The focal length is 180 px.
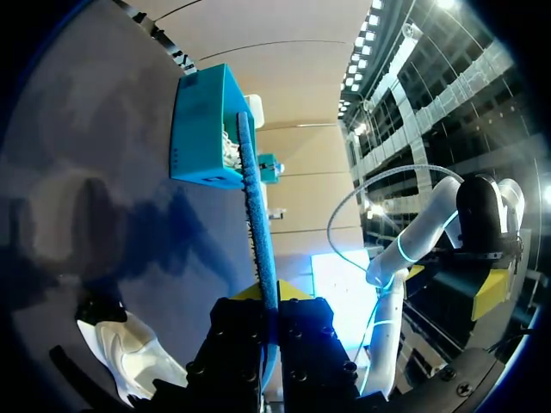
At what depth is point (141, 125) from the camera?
258 mm

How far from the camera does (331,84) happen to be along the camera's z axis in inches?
71.73

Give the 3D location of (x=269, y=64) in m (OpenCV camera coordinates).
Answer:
(-0.045, -1.617, 1.546)

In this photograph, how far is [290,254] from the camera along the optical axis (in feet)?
7.15

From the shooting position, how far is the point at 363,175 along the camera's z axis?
6706mm

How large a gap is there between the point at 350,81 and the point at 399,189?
14.186 feet

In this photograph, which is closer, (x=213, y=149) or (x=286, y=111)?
(x=213, y=149)

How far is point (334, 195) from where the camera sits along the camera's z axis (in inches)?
90.14

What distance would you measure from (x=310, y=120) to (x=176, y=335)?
9.624ft

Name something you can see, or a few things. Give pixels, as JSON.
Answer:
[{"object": "insole", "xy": [258, 233]}]

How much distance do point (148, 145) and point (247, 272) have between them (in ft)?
2.74

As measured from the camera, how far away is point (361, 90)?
542.4 centimetres

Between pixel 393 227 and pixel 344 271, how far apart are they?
17.293 ft

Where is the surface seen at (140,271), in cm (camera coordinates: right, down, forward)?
(-24.0, 11.0, 25.1)

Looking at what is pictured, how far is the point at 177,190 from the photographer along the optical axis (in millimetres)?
398

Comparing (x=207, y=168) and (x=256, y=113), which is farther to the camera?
(x=256, y=113)

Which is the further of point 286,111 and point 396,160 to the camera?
point 396,160

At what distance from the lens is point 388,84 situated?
12.770 feet
